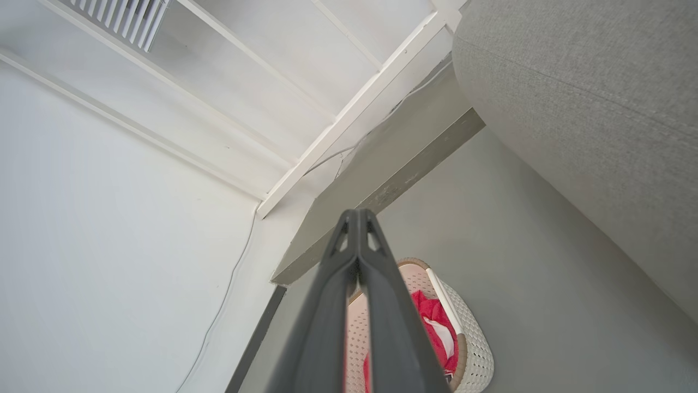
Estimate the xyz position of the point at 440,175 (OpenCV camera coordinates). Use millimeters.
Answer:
(233, -44, 705)

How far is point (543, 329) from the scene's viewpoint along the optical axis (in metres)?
0.380

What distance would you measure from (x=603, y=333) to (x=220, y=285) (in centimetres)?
98.1

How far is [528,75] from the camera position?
9.59 inches

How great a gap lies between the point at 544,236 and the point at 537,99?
0.301 m

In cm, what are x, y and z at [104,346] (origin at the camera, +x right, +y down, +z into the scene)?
(-72.9, 45.4, 71.8)

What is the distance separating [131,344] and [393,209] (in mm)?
897

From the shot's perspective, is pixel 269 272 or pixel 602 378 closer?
pixel 602 378

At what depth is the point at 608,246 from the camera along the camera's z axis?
36.7cm

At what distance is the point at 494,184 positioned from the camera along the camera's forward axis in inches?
22.26

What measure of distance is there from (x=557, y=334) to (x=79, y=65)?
122.9 centimetres

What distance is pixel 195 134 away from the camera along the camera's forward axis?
0.850 metres

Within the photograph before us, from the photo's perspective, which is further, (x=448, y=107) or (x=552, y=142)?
(x=448, y=107)

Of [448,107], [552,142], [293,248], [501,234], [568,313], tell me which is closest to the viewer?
[552,142]

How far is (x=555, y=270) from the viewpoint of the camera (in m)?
0.404

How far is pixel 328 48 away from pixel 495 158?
640 mm

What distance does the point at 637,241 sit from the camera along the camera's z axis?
206mm

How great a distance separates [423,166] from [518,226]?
0.303m

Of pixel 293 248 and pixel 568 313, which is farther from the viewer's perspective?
pixel 293 248

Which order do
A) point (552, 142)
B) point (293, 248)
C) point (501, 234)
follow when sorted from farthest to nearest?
point (293, 248) → point (501, 234) → point (552, 142)

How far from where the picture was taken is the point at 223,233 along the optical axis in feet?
2.965

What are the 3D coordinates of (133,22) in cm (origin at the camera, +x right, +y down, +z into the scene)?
(-55.5, -42.6, 63.1)

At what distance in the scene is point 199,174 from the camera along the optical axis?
859 mm
